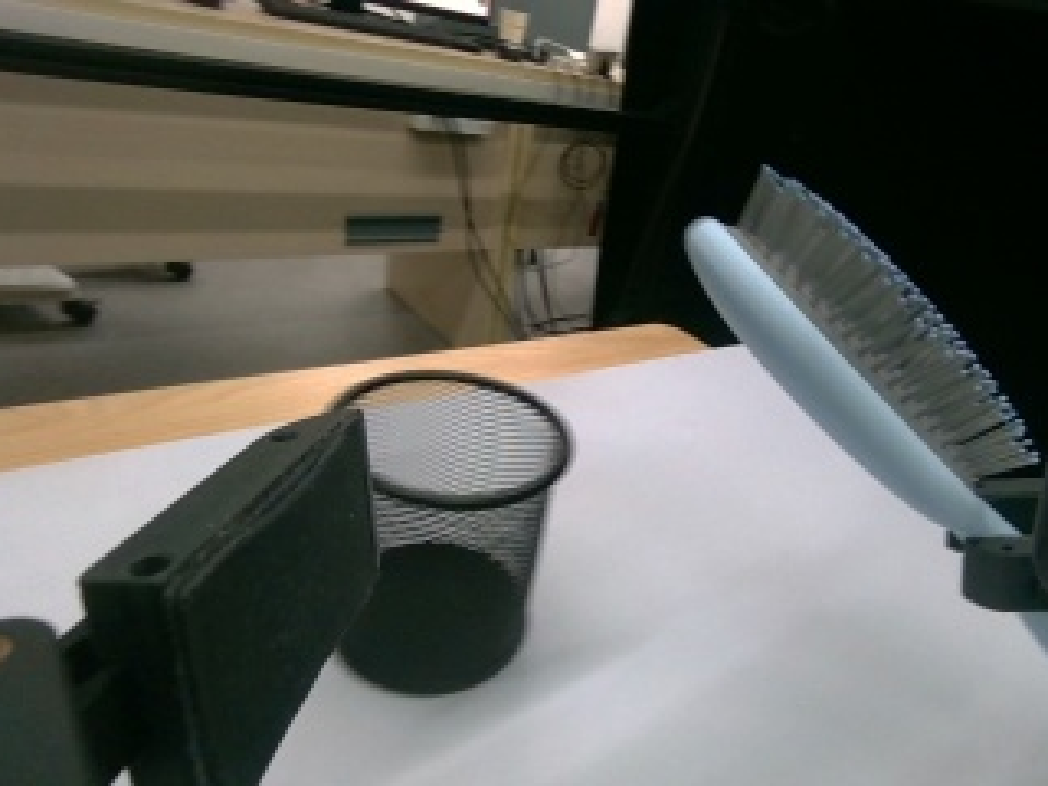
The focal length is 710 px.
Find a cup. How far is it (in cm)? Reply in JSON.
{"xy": [469, 443], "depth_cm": 30.0}
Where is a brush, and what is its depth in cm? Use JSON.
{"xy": [830, 316], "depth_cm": 18.5}
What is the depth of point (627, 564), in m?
0.361
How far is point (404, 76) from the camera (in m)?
1.319
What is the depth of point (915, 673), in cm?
33.5
